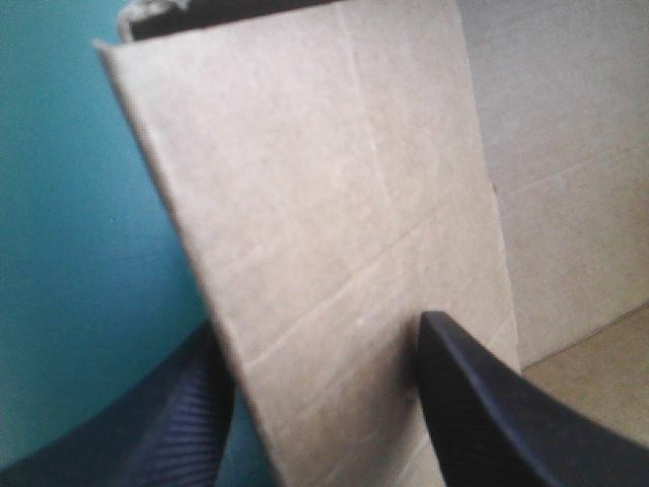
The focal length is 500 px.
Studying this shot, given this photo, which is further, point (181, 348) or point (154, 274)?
point (154, 274)

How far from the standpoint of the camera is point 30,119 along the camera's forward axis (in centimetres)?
29.7

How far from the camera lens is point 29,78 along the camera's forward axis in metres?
0.301

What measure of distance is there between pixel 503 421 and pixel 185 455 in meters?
0.051

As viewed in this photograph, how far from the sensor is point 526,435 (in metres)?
0.069

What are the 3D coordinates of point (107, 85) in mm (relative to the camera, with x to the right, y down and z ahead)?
(-131, -82, 313)

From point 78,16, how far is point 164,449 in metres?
0.317

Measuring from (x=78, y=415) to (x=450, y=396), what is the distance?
0.823ft

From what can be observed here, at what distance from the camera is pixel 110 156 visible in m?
0.305

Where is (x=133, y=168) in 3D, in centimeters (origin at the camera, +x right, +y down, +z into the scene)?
(-11.4, -3.0, 30.7)

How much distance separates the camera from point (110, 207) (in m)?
0.300

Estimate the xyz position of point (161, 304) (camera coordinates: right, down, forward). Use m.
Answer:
(-0.094, 0.051, 0.298)

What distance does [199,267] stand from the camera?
8.4 cm

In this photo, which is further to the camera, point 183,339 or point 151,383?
point 183,339

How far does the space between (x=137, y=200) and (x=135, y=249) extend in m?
0.030

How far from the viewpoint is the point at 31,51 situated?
304 millimetres

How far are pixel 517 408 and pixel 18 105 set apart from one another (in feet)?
1.039

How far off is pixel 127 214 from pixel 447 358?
0.251m

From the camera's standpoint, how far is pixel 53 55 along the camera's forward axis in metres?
0.307

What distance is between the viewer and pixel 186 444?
8.5 centimetres

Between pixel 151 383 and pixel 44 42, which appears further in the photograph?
pixel 44 42
